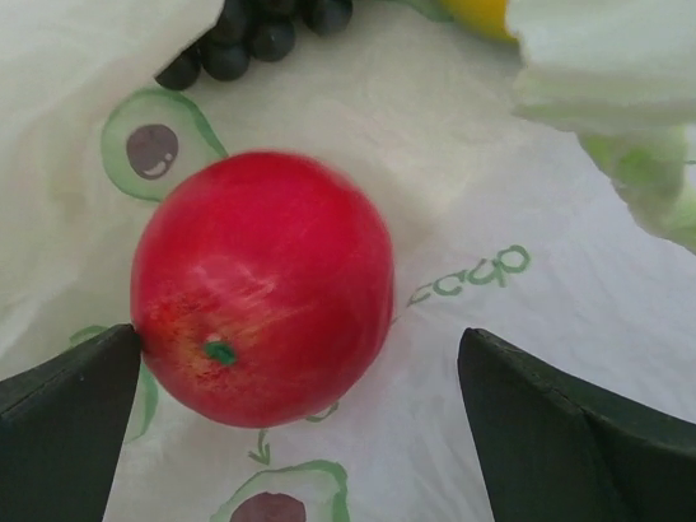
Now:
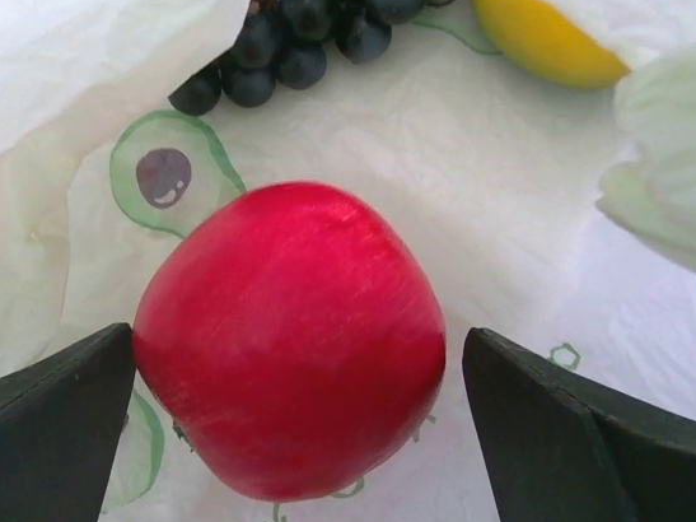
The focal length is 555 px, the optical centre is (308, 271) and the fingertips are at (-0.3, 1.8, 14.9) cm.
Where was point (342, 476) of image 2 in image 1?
[319, 404]
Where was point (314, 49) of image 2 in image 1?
[284, 23]
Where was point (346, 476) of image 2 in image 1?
[322, 404]
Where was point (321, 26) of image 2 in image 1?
[286, 1]
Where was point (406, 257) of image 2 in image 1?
[374, 216]
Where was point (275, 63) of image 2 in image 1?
[247, 38]
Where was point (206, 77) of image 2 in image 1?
[188, 53]
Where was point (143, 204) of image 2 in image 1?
[133, 176]
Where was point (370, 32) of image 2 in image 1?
[333, 6]
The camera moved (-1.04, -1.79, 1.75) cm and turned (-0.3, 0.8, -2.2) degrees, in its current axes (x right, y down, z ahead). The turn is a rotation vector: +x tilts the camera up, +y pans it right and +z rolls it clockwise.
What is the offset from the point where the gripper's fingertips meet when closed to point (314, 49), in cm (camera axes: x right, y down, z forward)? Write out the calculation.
In image 1: (284, 23)
Lens distortion: small
Without the rotation = (284, 23) rotated by (0.3, -0.8, 2.2) degrees = (286, 18)
Disparity in y = 18 - 49 = -31 px
Pixels from centre = 18 - 271 = -253 px
Depth = (focal length * move down - pixels from centre * move ahead) / disparity = (555 * (-1.79) - (-253) * 1.75) / (-31) = (-993.45 - (-442.75)) / (-31) = -550.7 / (-31) = 17.8 cm
Right of the camera = (x - centre x) * depth / focal length = (314 - 308) * 17.8 / 555 = 0.2 cm
Down from the camera = (y - centre y) * depth / focal length = (49 - 271) * 17.8 / 555 = -7.1 cm
Offset = (right, down, depth) - fingertips = (0.2, -7.1, 17.8) - (-0.3, 1.8, 14.9) = (0.5, -8.9, 2.9) cm
Would the fingertips close on that exact spot? no
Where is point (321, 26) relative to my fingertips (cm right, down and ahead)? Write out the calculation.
In image 1: (286, 1)
Lens distortion: small
Without the rotation = (286, 1) rotated by (0.3, -0.8, 2.2) degrees = (289, -4)
Disparity in x = 289 - 321 = -32 px
Pixels from centre = 289 - 308 = -19 px
Depth = (focal length * move right - pixels from centre * move ahead) / disparity = (555 * (-1.04) - (-19) * 1.75) / (-32) = (-577.2 - (-33.25)) / (-32) = -543.95 / (-32) = 17.0 cm
Right of the camera = (x - centre x) * depth / focal length = (321 - 308) * 17.0 / 555 = 0.4 cm
Down from the camera = (y - centre y) * depth / focal length = (26 - 271) * 17.0 / 555 = -7.5 cm
Offset = (right, down, depth) - fingertips = (0.4, -7.5, 17.0) - (-0.3, 1.8, 14.9) = (0.7, -9.3, 2.1) cm
Would the fingertips close on that exact spot? no
